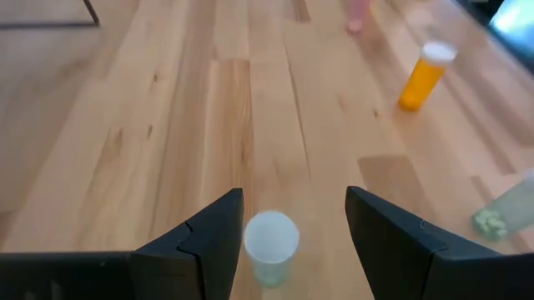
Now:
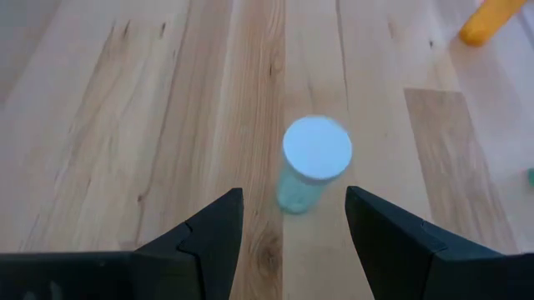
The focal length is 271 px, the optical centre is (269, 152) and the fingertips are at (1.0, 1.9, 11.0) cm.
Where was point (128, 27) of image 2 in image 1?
[122, 132]
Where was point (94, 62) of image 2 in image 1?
[93, 167]
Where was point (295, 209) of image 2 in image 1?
[270, 283]
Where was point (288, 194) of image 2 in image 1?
[261, 273]
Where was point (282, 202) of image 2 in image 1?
[258, 278]
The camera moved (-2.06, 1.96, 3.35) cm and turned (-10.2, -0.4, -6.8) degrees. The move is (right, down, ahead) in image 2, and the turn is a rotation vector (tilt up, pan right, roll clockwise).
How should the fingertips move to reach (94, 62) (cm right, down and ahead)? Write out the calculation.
Same point in image 1: (93, 167)
Lens distortion: small
With the camera's turn undone = (93, 167) rotated by (10.2, 0.4, 6.8) degrees = (96, 98)
Shift in y = 98 - 62 = 36 px
Pixels from centre = 98 - 152 = -54 px
Depth = (focal length * move down - pixels from centre * move ahead) / shift = (271 * 1.96 - (-54) * 3.35) / 36 = (531.16 - (-180.9)) / 36 = 712.06 / 36 = 19.8 cm
Right of the camera ≈ -13.0 cm
Down from the camera ≈ -6.6 cm
Offset = (right, down, depth) - fingertips = (-13.0, -6.6, 19.8) - (1.0, 1.9, 11.0) = (-14.0, -8.5, 8.8) cm
Between the fingers? no
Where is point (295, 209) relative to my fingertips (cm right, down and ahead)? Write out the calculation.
Same point in image 1: (270, 283)
Lens distortion: small
With the camera's turn undone = (270, 283) rotated by (10.2, 0.4, 6.8) degrees = (260, 227)
Shift in x = 260 - 295 = -35 px
Pixels from centre = 260 - 269 = -9 px
Depth = (focal length * move right - pixels from centre * move ahead) / shift = (271 * (-2.06) - (-9) * 3.35) / (-35) = (-558.26 - (-30.15)) / (-35) = -528.11 / (-35) = 15.1 cm
Right of the camera = (x - centre x) * depth / focal length = (295 - 269) * 15.1 / 271 = 1.4 cm
Down from the camera = (y - centre y) * depth / focal length = (209 - 152) * 15.1 / 271 = 3.2 cm
Offset = (right, down, depth) - fingertips = (1.4, 3.2, 15.1) - (1.0, 1.9, 11.0) = (0.4, 1.3, 4.1) cm
Between the fingers? no
